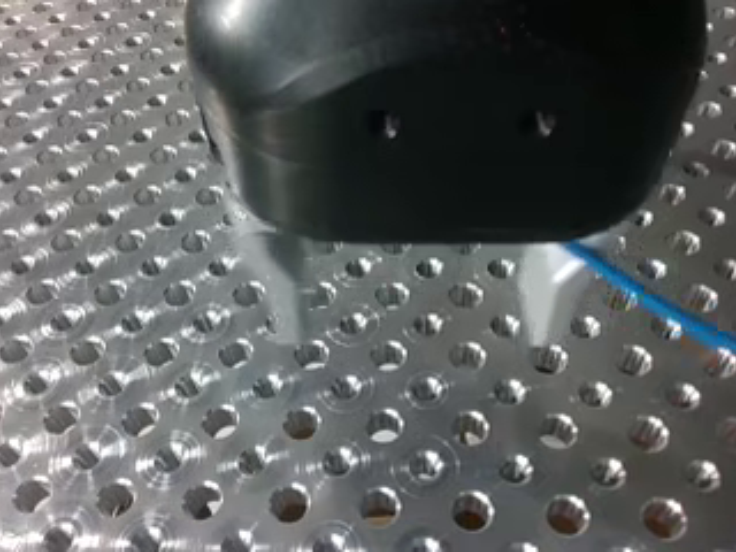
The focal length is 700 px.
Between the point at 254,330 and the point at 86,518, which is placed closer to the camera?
the point at 86,518

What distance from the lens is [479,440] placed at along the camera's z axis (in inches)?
6.62

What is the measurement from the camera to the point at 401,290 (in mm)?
194

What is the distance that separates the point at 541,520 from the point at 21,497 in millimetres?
119

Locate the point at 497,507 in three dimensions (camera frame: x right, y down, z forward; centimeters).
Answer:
(2.8, 5.1, 15.2)

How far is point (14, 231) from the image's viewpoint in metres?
0.22

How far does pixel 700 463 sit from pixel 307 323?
0.10 meters

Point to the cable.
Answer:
(700, 332)

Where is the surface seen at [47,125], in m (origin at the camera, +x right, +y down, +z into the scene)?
(-0.115, -0.054, 0.254)

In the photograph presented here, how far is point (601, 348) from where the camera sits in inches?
6.94

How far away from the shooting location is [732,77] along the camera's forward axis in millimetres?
244

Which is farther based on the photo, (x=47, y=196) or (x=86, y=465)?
(x=47, y=196)

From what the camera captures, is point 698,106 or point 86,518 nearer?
point 86,518

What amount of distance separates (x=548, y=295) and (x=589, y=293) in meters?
0.01

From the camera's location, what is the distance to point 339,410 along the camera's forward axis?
0.558ft

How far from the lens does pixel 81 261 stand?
20.9cm

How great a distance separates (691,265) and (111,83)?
0.21 metres

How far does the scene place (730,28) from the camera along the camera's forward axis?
0.26 metres
